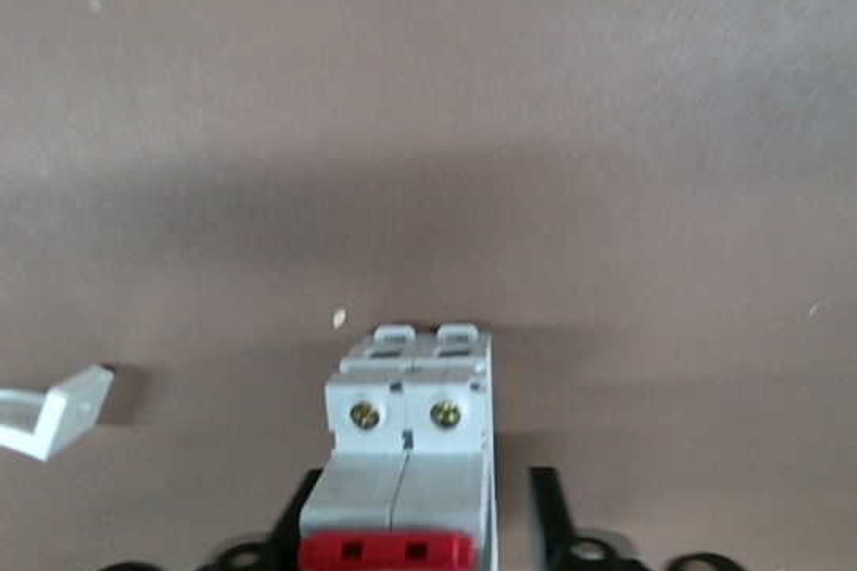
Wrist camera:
Question: Is the white breaker within a radius of 0.024 m around the gripper fingertips?
Answer: No

